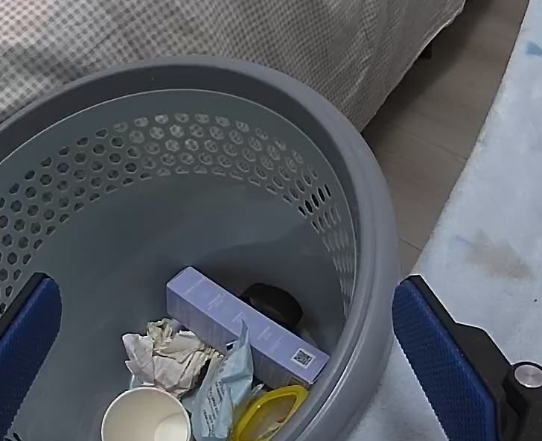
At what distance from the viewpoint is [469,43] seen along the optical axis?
0.87 meters

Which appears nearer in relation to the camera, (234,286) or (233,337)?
(233,337)

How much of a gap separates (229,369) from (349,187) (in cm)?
19.0

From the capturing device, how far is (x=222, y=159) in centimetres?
30.0

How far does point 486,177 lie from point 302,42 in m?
0.31

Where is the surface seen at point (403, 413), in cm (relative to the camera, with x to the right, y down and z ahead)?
(4.7, 6.9, 14.8)

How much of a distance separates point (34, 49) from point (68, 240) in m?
0.14

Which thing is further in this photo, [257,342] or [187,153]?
[257,342]

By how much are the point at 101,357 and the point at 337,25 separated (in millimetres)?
419

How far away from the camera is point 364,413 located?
0.15 m

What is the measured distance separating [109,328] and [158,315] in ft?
0.16

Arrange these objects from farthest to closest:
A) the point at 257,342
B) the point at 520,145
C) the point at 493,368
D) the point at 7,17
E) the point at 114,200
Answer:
1. the point at 257,342
2. the point at 114,200
3. the point at 7,17
4. the point at 520,145
5. the point at 493,368

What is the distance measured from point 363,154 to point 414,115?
0.65 metres

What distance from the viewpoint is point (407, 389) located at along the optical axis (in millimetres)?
152

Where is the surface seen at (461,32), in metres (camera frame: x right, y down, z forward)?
(0.434, -0.399, 0.891)

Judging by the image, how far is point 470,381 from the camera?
78 millimetres

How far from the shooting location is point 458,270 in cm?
17.4

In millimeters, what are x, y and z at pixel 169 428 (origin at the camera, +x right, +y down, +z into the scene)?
(-72, 159, 314)

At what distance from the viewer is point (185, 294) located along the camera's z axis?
1.253 ft

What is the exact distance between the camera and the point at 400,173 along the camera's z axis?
717mm

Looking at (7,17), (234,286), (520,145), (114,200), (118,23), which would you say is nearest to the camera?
(520,145)

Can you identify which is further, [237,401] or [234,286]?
[234,286]

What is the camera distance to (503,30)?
0.89 meters
